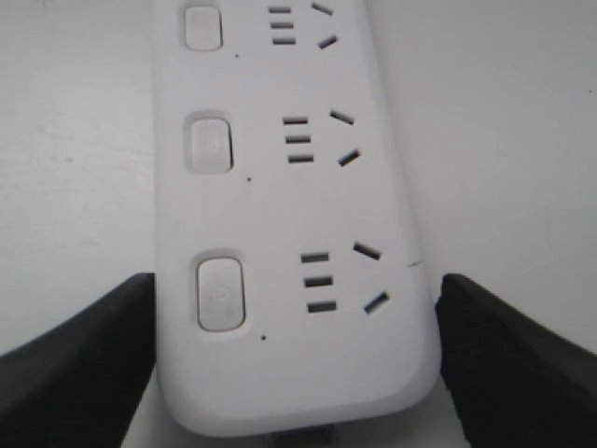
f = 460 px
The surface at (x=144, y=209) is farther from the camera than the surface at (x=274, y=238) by 30 millimetres.
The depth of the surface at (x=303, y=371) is 109 millimetres.
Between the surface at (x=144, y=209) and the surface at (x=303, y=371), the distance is 75 millimetres.
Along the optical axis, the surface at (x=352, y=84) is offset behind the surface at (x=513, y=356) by 54 millimetres.
